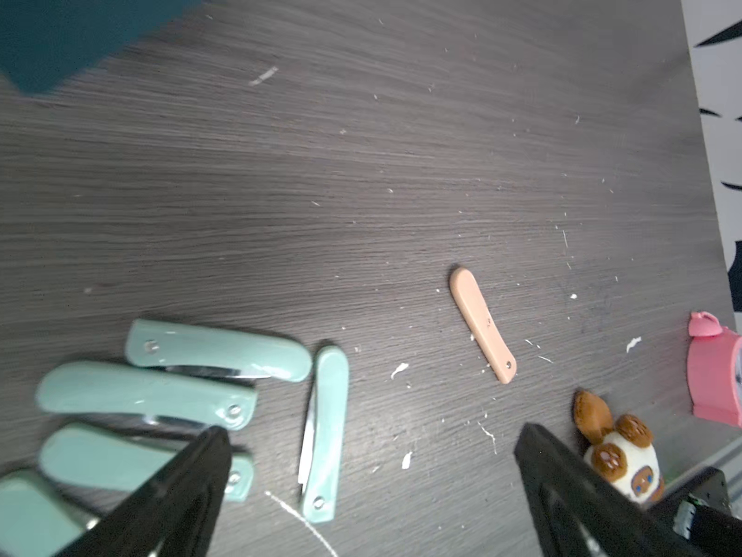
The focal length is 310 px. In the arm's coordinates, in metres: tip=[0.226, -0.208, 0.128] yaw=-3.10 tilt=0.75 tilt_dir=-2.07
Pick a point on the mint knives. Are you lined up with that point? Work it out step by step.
Mint knives: at (213, 354)
Where the gripper would land if it went straight down: (293, 383)
Error right in the image ≈ -0.045 m
Error up in the image ≈ 0.019 m
Image right, in the arm's axes = (cos(yaw), sin(yaw)) = (cos(-3.10), sin(-3.10)) = (-0.999, -0.042)
Image up, in the arm's axes = (-sin(yaw), cos(yaw)) = (0.042, -0.999)
Move = error right * image right + error up * image up = -0.045 * (-0.999, -0.042) + 0.019 * (0.042, -0.999) = (0.046, -0.017) m
Goal = tip + move = (0.226, -0.208) + (0.046, -0.017) = (0.272, -0.225) m
Length of the move = sqrt(0.046^2 + (-0.017)^2) = 0.049 m
Lined up (within 0.02 m)? 0.049 >= 0.02, so no
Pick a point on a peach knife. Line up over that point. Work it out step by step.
Peach knife: at (483, 325)
Where the gripper would land if it went straight down: (293, 383)
Error right in the image ≈ 0.153 m
Error up in the image ≈ 0.031 m
Image right, in the arm's axes = (cos(yaw), sin(yaw)) = (cos(-3.10), sin(-3.10)) = (-0.999, -0.042)
Image up, in the arm's axes = (-sin(yaw), cos(yaw)) = (0.042, -0.999)
Move = error right * image right + error up * image up = 0.153 * (-0.999, -0.042) + 0.031 * (0.042, -0.999) = (-0.152, -0.037) m
Goal = tip + move = (0.226, -0.208) + (-0.152, -0.037) = (0.074, -0.245) m
Length of the move = sqrt((-0.152)^2 + (-0.037)^2) = 0.156 m
Lined up already (within 0.02 m)? 0.156 >= 0.02, so no
